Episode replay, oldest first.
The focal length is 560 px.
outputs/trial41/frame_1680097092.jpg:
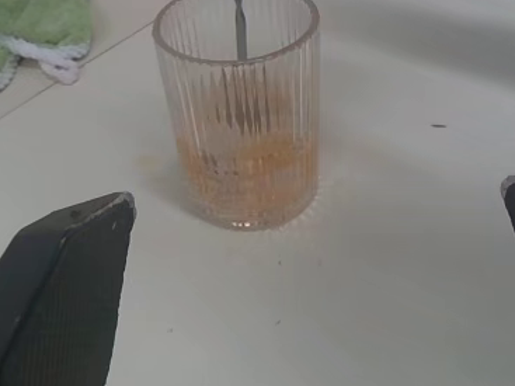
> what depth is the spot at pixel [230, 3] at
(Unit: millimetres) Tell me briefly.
It's roughly 245 millimeters from the lens.
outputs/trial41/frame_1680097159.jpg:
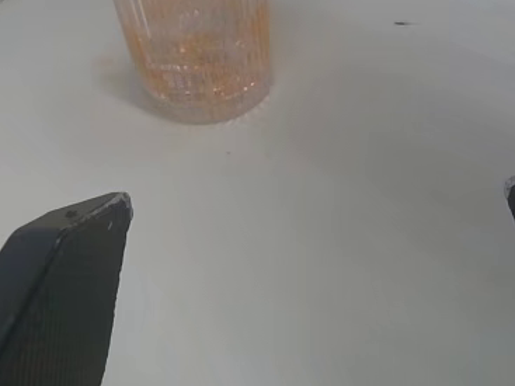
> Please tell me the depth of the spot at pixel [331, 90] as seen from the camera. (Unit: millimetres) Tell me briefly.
Depth: 264 millimeters.
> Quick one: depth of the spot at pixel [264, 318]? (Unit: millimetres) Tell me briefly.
Depth: 195 millimeters.
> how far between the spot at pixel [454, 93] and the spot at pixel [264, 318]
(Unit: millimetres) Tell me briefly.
Just about 138 millimeters.
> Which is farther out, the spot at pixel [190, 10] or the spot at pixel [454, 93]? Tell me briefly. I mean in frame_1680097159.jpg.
Farther: the spot at pixel [454, 93]
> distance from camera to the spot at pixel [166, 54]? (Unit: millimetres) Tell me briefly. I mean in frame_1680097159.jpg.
Somewhere near 228 millimeters.
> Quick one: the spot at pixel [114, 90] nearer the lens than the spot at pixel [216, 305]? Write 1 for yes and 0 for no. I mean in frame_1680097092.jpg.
0
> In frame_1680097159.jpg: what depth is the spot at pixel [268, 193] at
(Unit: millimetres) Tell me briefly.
It's 230 millimeters away.
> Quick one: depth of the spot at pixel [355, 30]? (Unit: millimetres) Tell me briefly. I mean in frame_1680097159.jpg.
About 290 millimeters from the camera.
